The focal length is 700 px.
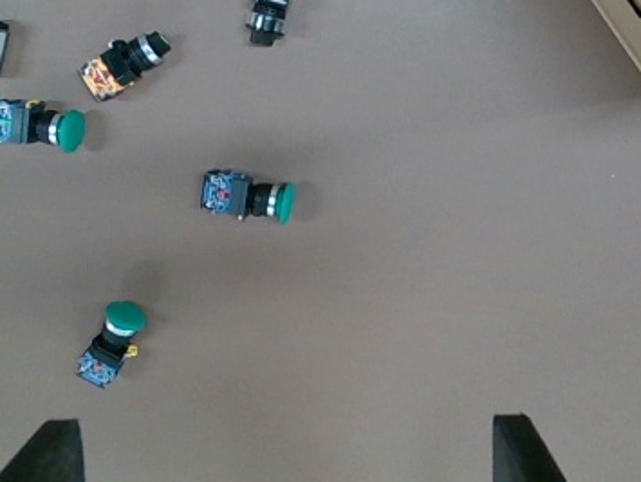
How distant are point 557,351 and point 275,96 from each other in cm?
35.8

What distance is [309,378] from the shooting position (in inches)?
27.33

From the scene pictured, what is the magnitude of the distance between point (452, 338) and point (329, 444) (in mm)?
164

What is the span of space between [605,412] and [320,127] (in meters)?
0.392

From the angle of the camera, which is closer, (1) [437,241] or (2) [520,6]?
(2) [520,6]

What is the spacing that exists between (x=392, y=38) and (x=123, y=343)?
0.375 m

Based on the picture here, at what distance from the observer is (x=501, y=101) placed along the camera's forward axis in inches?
23.92

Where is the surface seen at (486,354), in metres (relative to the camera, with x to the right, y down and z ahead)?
(0.159, 0.108, 0.678)

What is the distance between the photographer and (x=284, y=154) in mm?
631

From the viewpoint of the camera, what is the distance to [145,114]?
2.057ft

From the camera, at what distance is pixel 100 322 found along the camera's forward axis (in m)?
0.688

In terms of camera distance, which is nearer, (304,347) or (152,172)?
(152,172)

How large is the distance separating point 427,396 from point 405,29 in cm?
35.0

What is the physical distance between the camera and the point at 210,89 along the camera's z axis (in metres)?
0.617

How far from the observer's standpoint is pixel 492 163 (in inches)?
24.57

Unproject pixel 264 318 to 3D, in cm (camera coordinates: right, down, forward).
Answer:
(-5.3, 7.3, 67.8)

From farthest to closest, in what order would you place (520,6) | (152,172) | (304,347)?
(304,347) > (152,172) > (520,6)

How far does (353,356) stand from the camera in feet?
2.247

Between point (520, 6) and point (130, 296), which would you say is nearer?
point (520, 6)

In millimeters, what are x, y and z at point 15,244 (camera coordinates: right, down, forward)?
(-289, 3, 669)

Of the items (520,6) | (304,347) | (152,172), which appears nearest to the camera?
(520,6)

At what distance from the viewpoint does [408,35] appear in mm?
595

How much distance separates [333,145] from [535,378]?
0.298 m
